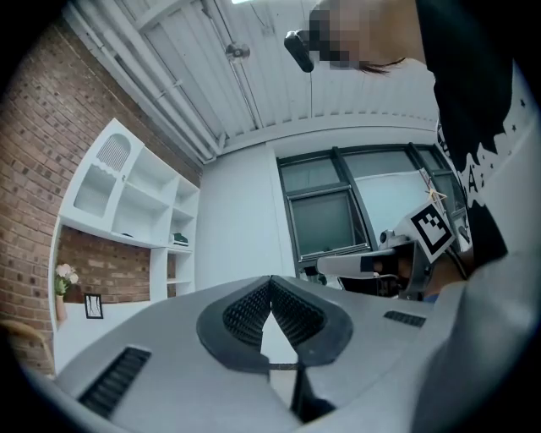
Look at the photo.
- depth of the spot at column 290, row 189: 1.81 metres
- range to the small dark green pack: 0.90 metres
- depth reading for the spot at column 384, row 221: 1.29 metres
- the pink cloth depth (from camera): No pink cloth in this image
